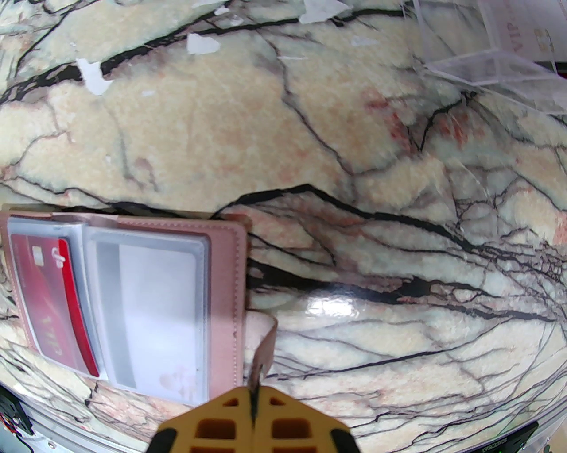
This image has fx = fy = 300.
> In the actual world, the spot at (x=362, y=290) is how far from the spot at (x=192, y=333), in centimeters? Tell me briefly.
The spot at (x=192, y=333) lies at a distance from the spot at (x=362, y=290) of about 7.9 cm.
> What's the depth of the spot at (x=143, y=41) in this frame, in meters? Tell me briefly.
The spot at (x=143, y=41) sits 0.109 m from the camera.
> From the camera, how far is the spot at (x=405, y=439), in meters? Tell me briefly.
The camera sees the spot at (x=405, y=439) at a depth of 0.147 m.
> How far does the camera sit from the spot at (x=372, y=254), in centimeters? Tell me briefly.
Seen from the camera, the spot at (x=372, y=254) lies at a depth of 12.2 cm.
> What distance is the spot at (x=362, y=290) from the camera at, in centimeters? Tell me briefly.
Seen from the camera, the spot at (x=362, y=290) lies at a depth of 12.6 cm.
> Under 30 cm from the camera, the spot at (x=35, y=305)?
yes
